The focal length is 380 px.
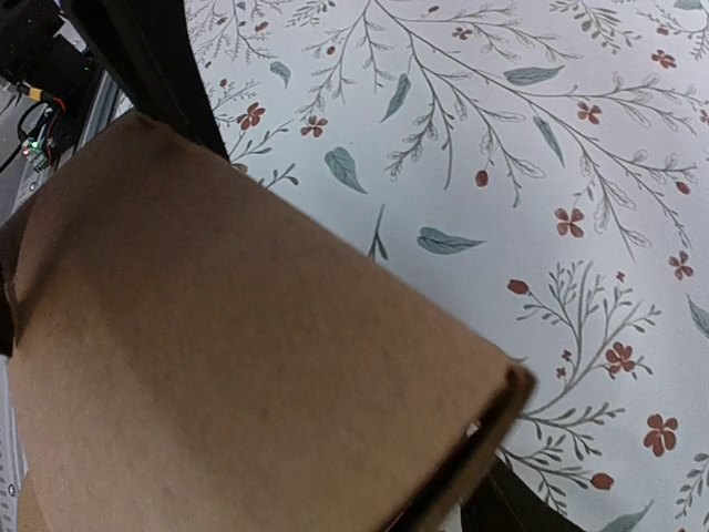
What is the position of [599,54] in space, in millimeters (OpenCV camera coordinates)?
(135, -116, 157)

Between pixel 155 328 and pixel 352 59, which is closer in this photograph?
pixel 155 328

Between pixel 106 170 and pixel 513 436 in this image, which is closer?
pixel 106 170

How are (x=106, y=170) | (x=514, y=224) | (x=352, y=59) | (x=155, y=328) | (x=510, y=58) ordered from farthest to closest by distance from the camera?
(x=352, y=59) > (x=510, y=58) > (x=514, y=224) > (x=106, y=170) > (x=155, y=328)

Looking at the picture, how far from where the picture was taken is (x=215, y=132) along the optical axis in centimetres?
7.0

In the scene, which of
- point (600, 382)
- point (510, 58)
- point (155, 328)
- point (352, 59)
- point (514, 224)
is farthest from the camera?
point (352, 59)

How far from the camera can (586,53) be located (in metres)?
0.160

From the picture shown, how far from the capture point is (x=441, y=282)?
0.475 feet

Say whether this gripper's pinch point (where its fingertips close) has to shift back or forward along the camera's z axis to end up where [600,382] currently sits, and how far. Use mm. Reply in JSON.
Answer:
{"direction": "forward", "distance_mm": 22}

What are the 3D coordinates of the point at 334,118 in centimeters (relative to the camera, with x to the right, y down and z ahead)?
(-1.2, -7.6, 18.7)

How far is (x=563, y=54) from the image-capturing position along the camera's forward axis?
16.3 centimetres

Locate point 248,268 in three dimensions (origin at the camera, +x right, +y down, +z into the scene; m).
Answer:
(-0.013, 0.001, 0.045)

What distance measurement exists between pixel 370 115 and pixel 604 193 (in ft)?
0.385

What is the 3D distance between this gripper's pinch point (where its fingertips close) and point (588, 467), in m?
0.087

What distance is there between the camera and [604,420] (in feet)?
0.361

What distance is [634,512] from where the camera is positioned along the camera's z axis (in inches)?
3.68

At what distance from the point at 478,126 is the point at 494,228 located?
0.053 m

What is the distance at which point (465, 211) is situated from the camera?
151 millimetres

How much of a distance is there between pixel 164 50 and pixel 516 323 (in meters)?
0.136

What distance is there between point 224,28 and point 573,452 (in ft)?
1.166

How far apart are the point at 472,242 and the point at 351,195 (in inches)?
2.27

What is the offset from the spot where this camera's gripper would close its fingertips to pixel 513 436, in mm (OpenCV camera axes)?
(55, 9, 26)

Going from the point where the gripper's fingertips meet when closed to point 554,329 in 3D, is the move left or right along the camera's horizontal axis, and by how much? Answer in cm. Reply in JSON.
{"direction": "right", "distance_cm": 7.3}

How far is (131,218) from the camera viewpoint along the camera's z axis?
53mm

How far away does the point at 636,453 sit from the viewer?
0.101m

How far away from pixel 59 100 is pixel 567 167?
1.483 ft

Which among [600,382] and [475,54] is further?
[475,54]
